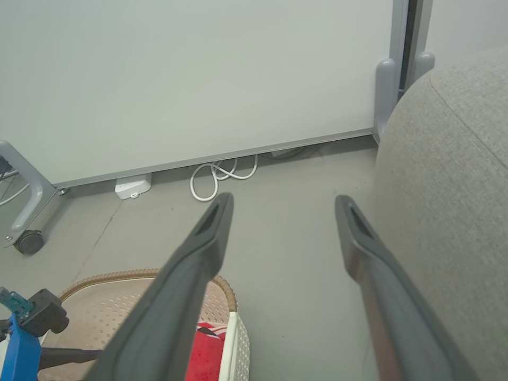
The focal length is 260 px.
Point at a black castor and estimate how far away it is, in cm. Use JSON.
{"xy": [29, 242], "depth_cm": 64.3}
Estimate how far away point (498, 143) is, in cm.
17.3
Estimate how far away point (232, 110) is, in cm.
60.4
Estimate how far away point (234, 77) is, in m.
0.55
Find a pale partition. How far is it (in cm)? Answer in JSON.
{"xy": [188, 79], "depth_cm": 54.8}
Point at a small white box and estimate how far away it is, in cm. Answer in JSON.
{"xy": [133, 186], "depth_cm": 74.3}
